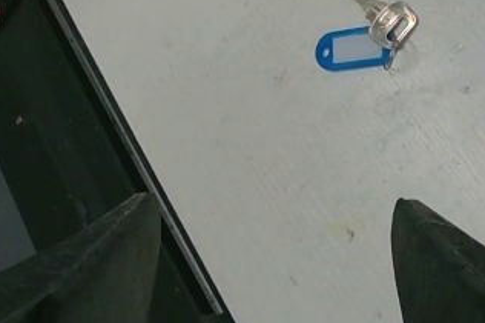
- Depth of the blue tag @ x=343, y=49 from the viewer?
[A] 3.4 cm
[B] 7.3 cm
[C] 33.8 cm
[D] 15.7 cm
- [C]
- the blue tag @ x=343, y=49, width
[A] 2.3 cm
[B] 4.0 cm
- [A]
